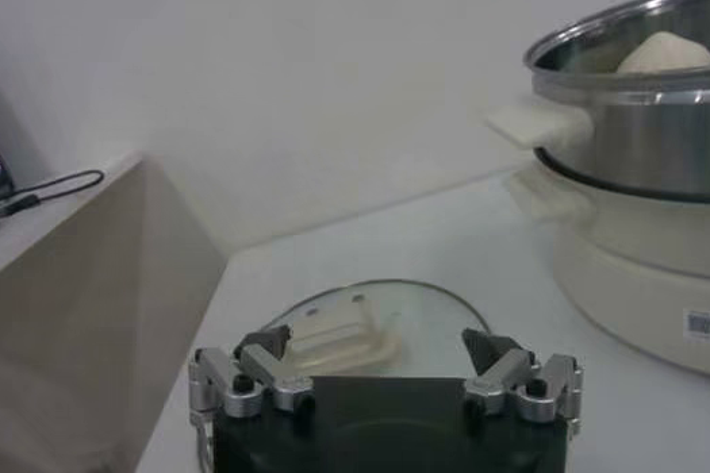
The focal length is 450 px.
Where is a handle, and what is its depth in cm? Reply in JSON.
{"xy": [537, 123], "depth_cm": 29.3}
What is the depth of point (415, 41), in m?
0.59
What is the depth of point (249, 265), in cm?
66.5
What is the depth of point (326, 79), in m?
0.61
